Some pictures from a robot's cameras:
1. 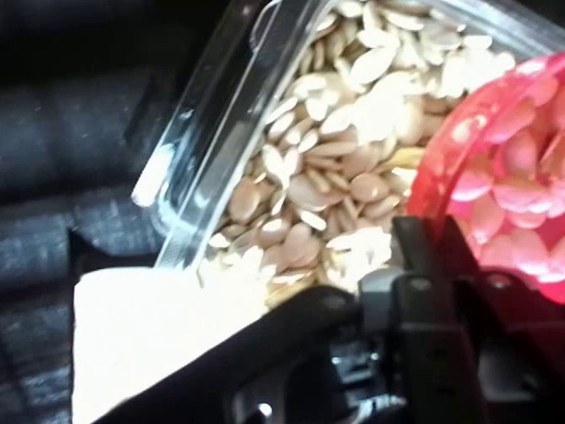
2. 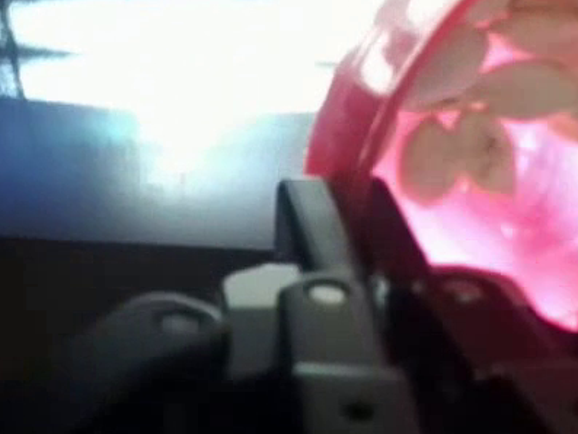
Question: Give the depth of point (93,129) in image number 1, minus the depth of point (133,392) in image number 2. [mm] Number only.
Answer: 170

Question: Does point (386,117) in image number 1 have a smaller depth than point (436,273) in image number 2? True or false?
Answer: False.

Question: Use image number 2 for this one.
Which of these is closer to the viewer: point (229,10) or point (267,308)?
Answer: point (267,308)

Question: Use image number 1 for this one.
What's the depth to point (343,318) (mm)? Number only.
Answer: 116

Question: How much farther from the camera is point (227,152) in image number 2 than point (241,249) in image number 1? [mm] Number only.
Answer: 338

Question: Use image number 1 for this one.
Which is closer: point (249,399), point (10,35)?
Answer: point (249,399)

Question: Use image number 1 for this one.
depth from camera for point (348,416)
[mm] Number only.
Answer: 124

